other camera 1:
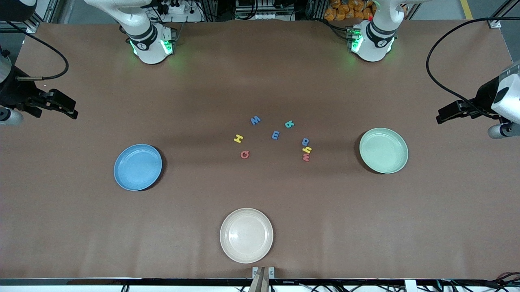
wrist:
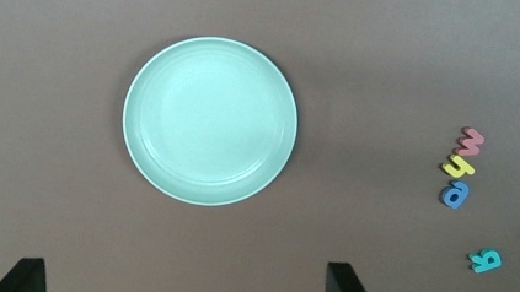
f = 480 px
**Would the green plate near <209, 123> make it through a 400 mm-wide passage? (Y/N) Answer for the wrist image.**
Y.

